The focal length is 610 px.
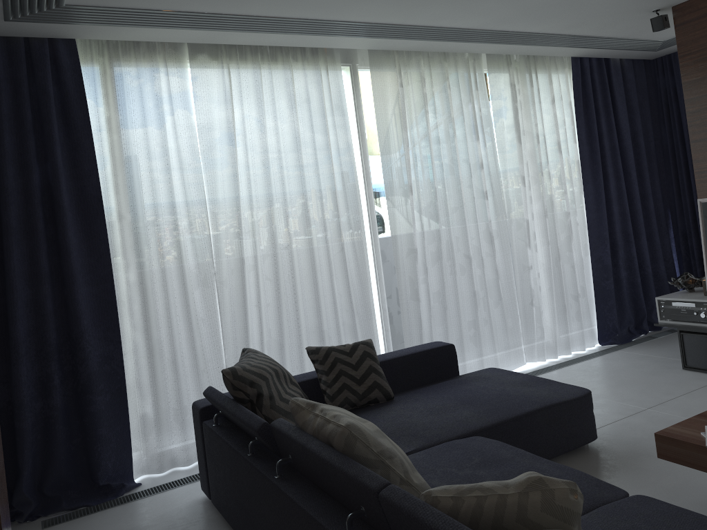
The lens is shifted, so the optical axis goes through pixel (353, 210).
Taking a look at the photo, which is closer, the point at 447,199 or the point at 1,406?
the point at 1,406

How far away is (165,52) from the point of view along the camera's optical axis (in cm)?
373

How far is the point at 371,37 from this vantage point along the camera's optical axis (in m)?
4.07

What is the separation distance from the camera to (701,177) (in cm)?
417

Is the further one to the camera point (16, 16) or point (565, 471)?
point (16, 16)

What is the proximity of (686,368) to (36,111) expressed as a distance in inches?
179

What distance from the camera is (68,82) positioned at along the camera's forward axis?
11.3 ft

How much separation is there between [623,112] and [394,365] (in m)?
3.53

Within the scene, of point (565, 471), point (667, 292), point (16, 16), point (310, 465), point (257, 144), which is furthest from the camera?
point (667, 292)

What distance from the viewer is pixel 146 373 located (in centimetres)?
358

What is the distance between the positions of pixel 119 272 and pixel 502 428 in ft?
7.48

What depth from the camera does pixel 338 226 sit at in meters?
4.21

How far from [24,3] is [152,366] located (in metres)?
2.05

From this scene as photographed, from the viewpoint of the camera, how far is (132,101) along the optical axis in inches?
146

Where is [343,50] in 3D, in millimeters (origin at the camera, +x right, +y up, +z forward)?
(-73, 1178, 4472)

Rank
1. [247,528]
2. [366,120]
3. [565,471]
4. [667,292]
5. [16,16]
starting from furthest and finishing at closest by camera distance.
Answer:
1. [667,292]
2. [366,120]
3. [16,16]
4. [247,528]
5. [565,471]

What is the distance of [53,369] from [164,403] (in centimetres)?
67

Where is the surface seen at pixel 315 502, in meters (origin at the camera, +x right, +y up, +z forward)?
(-0.12, -0.95, 1.98)

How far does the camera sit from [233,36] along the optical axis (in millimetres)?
3725

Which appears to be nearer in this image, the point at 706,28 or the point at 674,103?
the point at 706,28

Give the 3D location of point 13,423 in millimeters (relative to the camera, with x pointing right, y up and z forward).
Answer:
(-1786, -1118, 3203)

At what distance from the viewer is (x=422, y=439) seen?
2770 millimetres

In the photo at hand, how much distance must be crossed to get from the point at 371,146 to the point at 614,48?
2.36 m
